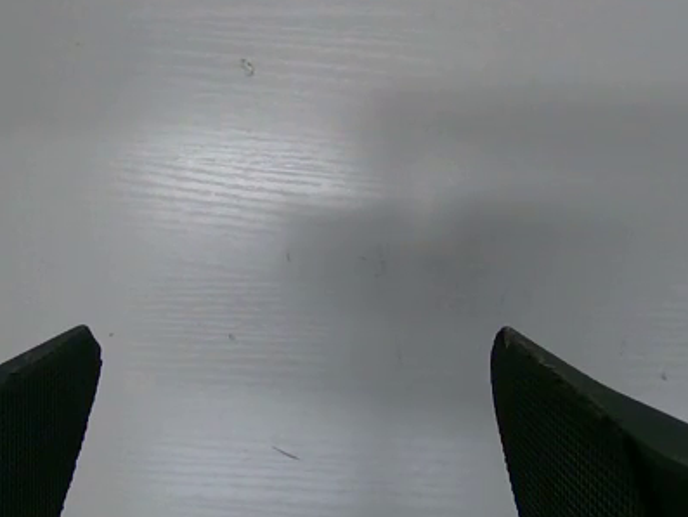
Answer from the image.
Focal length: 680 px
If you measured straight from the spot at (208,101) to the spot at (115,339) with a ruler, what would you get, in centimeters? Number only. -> 11.3
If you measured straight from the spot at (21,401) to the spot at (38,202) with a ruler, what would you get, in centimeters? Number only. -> 20.8
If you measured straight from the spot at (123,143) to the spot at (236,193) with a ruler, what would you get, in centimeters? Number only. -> 5.3
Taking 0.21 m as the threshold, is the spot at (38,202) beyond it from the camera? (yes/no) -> yes
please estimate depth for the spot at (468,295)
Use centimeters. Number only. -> 28.9
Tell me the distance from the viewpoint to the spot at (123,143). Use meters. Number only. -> 0.289
